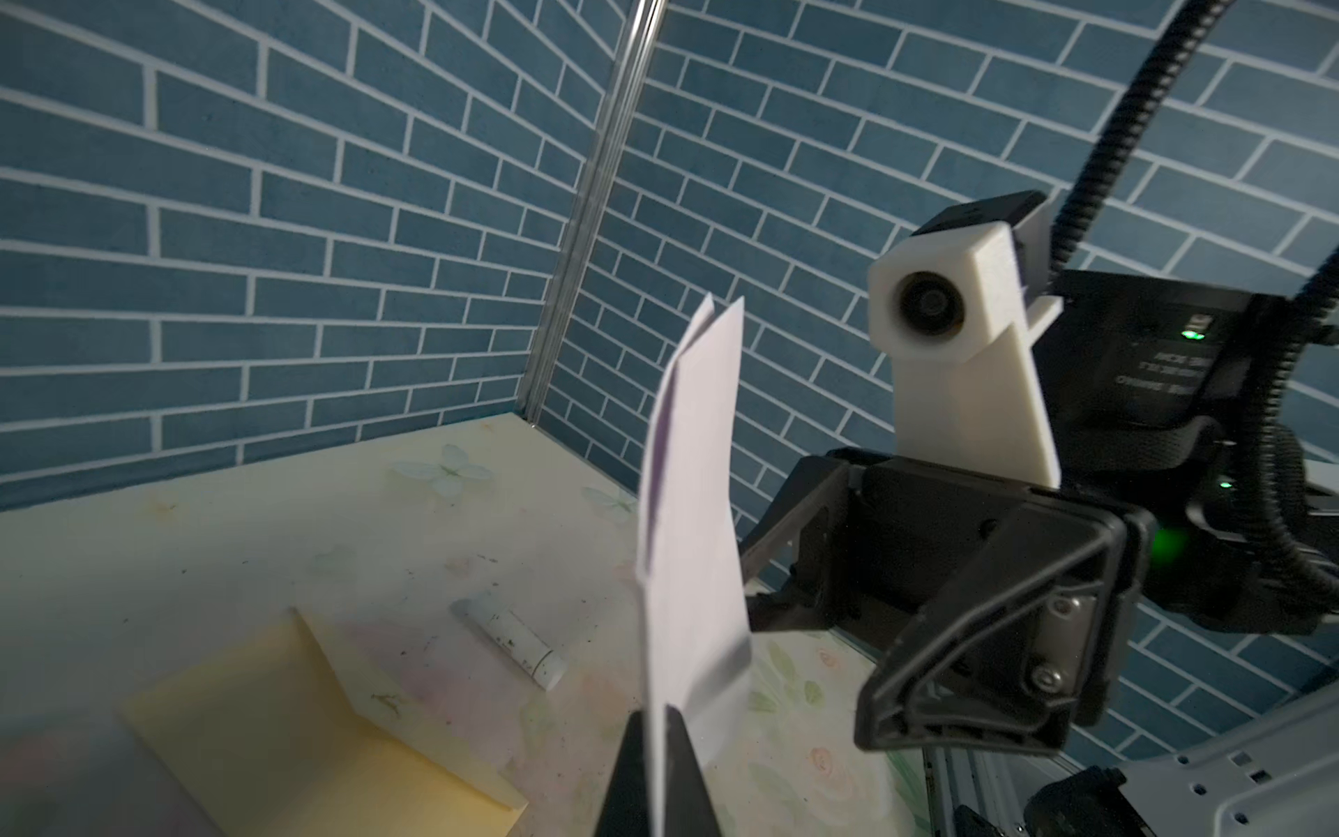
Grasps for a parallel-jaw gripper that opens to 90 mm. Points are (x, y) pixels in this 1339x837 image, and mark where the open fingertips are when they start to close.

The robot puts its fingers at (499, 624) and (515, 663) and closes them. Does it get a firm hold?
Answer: No

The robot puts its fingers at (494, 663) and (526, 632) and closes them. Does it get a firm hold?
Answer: Yes

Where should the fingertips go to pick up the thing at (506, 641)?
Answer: [[474, 658], [526, 620]]

